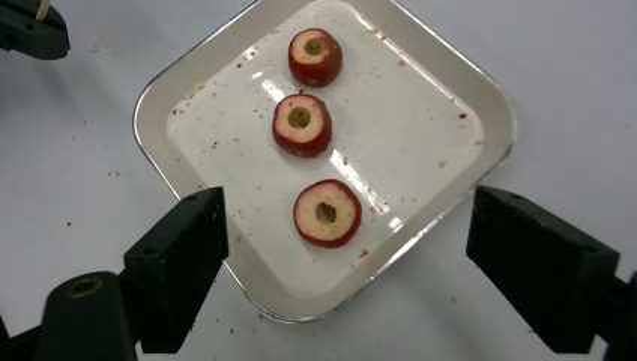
[request] How far off is the spot at pixel (141,160) from whoever took this picture? I need it in mm.
[reply] I'd say 184 millimeters.
[request] How far off is the tray located at (460,68) from whoever took this picture? I need it in mm.
[reply] I'd say 161 millimeters.
[request] How far off is the spot at pixel (433,128) from whoever took this picture? I need it in mm.
[reply] I'd say 167 millimeters.
[request] How far off is the spot at pixel (472,47) from whoever took this picture? I need it in mm.
[reply] I'd say 180 millimeters.
[request] How far off is the spot at pixel (472,271) from whoever took this picture? I need it in mm.
[reply] I'd say 150 millimeters.
[request] How far off is the spot at pixel (78,143) from whoever took this picture? I need it in mm.
[reply] I'd say 191 millimeters.
[request] So how far away from us is the spot at pixel (128,98) in this picture? I need it in mm.
[reply] Around 196 millimeters.
